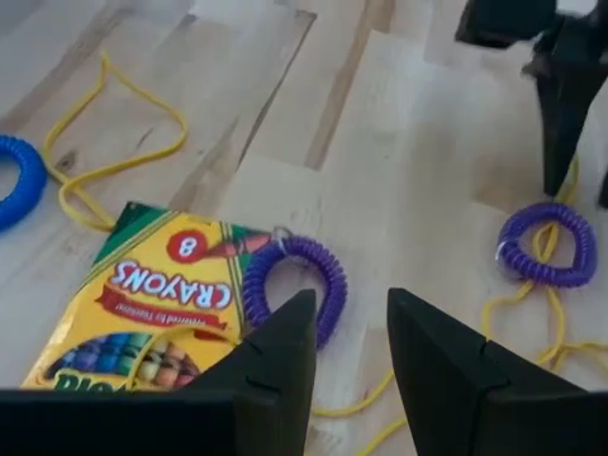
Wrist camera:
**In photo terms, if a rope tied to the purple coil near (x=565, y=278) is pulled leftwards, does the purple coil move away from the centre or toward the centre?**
toward the centre

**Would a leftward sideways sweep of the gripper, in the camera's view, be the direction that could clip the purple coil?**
no

